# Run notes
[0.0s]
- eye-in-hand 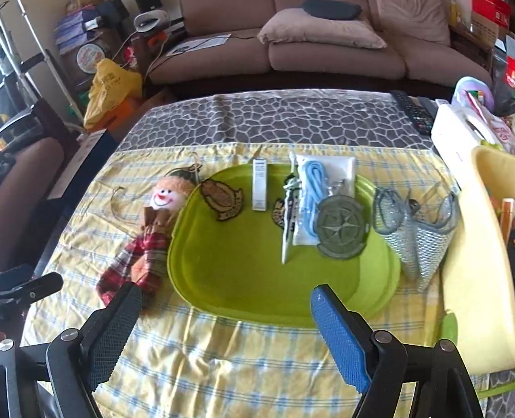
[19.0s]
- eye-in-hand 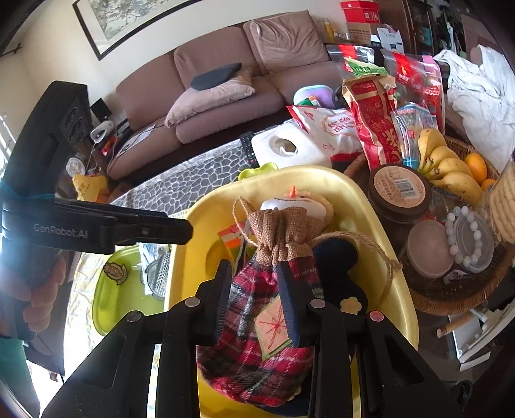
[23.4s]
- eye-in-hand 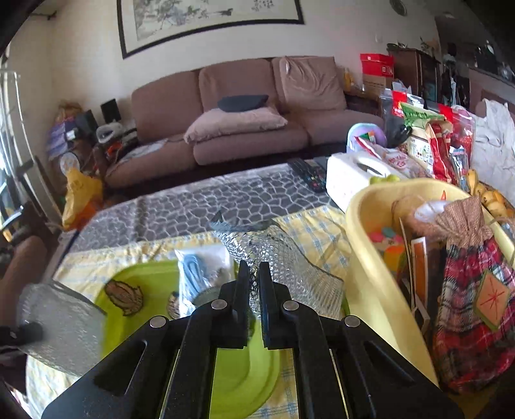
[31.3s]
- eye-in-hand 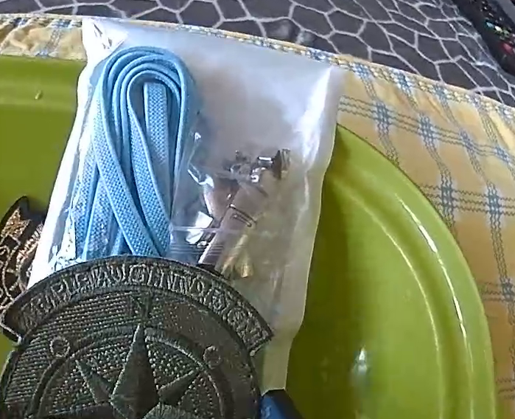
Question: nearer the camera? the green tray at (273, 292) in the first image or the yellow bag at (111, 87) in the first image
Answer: green tray

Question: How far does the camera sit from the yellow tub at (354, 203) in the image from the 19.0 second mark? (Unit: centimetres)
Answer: 17.8

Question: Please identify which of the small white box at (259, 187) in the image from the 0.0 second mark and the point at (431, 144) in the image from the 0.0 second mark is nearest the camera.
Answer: small white box at (259, 187) in the image from the 0.0 second mark

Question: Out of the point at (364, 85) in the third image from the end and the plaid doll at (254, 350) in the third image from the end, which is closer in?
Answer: plaid doll at (254, 350) in the third image from the end

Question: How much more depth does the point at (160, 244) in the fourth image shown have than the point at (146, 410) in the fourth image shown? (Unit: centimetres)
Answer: 2.1

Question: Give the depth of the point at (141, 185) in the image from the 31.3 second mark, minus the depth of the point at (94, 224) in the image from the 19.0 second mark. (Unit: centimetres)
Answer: 4.3

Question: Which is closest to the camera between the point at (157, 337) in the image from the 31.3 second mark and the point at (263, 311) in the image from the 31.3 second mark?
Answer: point at (157, 337) in the image from the 31.3 second mark

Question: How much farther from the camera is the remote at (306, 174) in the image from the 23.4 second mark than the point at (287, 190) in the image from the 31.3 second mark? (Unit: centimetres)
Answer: 35.5

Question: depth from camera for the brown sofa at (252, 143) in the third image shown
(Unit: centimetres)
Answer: 95.4

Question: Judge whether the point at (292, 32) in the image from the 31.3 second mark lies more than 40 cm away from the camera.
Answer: no

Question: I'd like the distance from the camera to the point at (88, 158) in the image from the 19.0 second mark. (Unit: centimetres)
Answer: 131.1

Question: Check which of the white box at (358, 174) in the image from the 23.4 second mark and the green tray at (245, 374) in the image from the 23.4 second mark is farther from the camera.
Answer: white box

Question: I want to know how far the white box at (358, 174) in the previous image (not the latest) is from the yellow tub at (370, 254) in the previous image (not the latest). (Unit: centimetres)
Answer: 24.3

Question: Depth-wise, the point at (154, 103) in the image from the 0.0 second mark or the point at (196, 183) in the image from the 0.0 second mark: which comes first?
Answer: point at (196, 183) in the image from the 0.0 second mark

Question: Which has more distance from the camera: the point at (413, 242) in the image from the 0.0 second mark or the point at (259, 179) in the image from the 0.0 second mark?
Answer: point at (259, 179) in the image from the 0.0 second mark

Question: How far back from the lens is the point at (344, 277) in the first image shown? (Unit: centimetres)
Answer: 29.4

